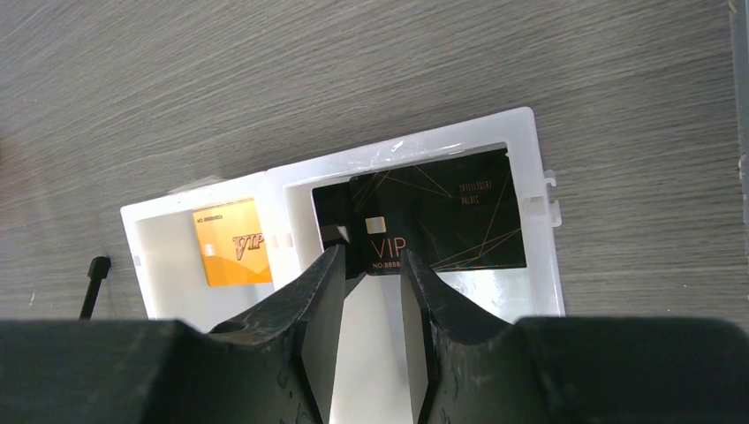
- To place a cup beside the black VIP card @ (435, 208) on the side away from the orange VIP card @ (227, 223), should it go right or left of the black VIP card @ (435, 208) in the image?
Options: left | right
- right
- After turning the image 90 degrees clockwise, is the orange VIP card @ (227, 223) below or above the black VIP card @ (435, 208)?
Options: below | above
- above
